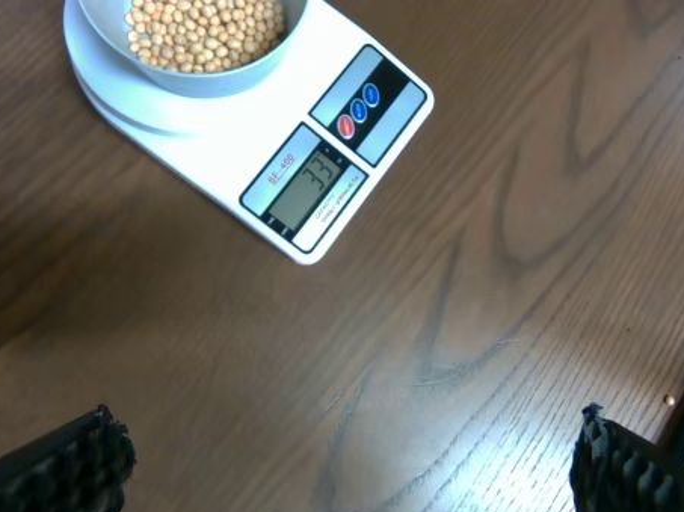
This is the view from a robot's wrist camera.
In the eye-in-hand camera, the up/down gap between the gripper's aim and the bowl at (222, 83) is 4.7 cm up.
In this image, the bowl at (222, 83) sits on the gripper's left.
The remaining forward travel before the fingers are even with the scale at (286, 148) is 24.1 cm.
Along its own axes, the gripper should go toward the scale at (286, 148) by 4.4 cm left and 0.6 cm up.
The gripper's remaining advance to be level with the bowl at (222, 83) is 20.9 cm.
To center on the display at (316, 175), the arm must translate left.
